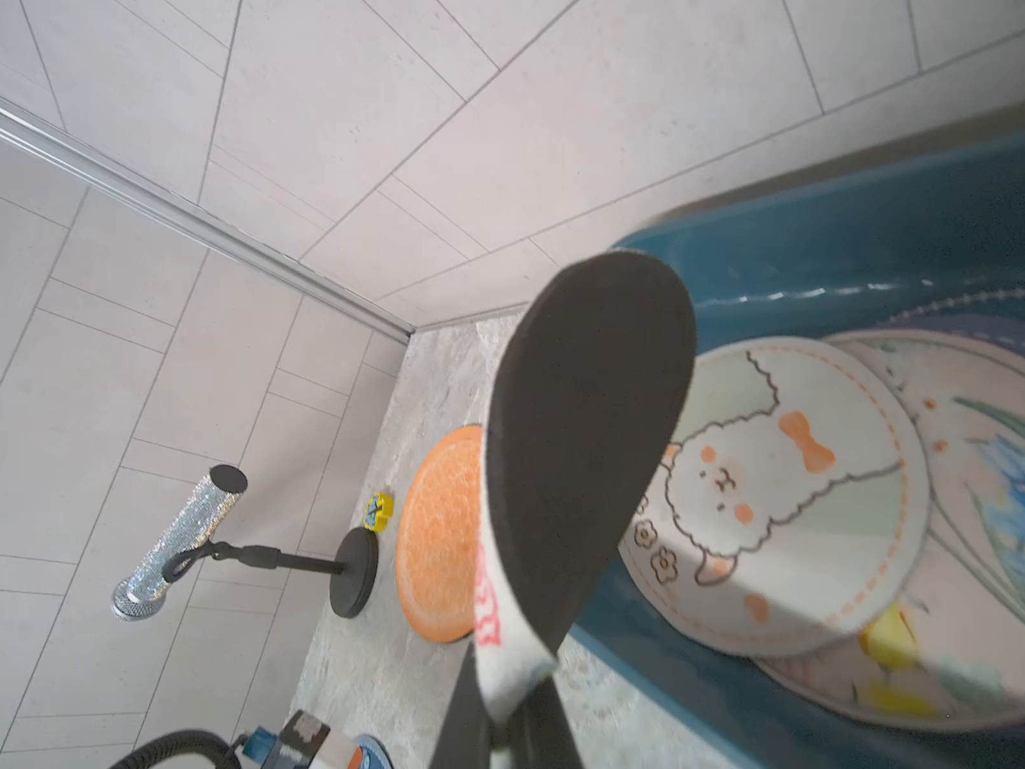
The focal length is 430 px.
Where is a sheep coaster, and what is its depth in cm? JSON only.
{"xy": [772, 491], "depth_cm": 24.3}
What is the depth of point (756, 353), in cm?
27.9
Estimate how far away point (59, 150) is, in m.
0.52
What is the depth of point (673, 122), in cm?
26.2
